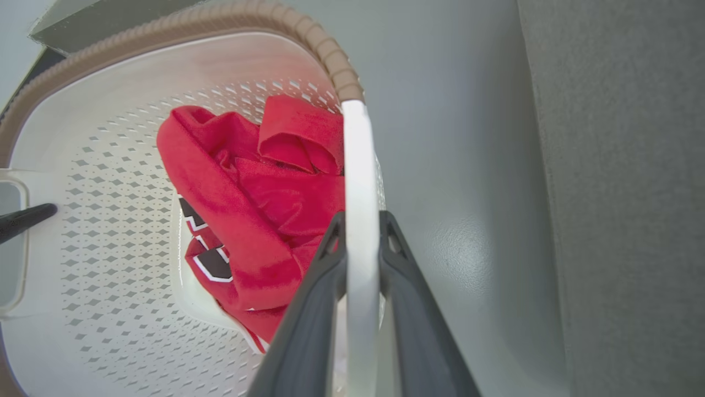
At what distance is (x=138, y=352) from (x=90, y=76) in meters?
0.22

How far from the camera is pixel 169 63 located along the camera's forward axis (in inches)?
6.69

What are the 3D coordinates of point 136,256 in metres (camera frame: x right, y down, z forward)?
(-0.221, 0.060, 0.267)

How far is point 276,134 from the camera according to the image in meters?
0.17

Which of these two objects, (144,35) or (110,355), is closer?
(144,35)

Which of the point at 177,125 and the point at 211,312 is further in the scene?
the point at 211,312

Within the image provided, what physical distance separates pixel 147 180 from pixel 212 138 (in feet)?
0.46

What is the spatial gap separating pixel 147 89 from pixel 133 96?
0.02 metres

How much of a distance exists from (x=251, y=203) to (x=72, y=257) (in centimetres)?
19.6

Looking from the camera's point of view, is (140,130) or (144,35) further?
(140,130)

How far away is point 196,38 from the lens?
0.484 ft

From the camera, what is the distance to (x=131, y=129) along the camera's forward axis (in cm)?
23.4

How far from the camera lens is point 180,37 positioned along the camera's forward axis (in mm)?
146

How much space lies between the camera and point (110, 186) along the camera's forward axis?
24.8cm

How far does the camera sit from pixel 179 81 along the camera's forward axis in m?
0.19

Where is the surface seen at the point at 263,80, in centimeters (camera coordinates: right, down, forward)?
(-6.0, -7.7, 17.8)

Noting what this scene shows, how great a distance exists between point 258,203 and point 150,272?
0.19 metres

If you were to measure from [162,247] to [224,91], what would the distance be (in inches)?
7.56

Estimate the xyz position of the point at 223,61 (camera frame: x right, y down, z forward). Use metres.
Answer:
(-0.081, -0.085, 0.166)

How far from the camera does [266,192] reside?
176mm

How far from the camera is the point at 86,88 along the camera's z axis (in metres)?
0.18
